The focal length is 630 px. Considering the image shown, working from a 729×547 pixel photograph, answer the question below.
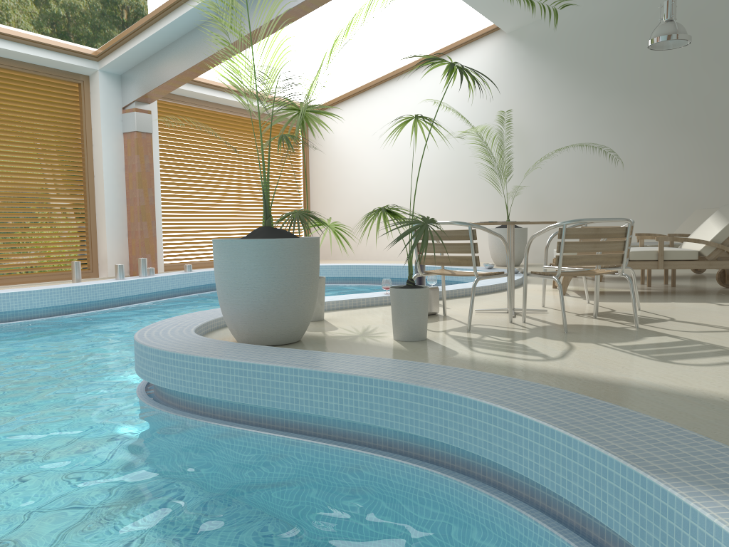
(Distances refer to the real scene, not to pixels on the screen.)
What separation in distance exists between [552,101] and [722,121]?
2676 mm

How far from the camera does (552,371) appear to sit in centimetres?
301

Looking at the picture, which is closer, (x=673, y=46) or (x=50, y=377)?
(x=50, y=377)

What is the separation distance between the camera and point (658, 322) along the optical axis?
4434 millimetres

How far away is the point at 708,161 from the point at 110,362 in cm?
923

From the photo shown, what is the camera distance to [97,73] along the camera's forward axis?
9.25 m

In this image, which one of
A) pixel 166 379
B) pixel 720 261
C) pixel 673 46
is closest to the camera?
pixel 166 379

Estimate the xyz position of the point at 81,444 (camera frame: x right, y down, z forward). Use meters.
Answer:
(-1.29, 0.77, 2.87)

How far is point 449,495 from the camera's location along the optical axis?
225 centimetres

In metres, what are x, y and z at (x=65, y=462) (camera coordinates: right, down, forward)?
(-1.25, 0.79, 2.64)

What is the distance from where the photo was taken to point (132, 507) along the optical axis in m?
2.20

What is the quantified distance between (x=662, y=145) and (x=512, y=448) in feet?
31.2

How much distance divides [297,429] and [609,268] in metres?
3.02

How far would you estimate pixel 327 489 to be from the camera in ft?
7.61

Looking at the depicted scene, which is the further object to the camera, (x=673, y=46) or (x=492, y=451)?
(x=673, y=46)

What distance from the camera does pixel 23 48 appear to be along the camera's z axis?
830 cm

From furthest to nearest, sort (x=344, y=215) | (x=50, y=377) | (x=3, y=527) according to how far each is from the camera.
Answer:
(x=344, y=215)
(x=50, y=377)
(x=3, y=527)

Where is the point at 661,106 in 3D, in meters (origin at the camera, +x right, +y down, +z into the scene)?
(4.76, -2.68, 10.14)

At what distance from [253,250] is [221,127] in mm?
9040

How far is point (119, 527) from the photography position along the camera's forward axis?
205 cm

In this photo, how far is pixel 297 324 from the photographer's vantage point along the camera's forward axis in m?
3.78

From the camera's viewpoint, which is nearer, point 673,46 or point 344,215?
point 673,46

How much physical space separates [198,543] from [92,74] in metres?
8.98
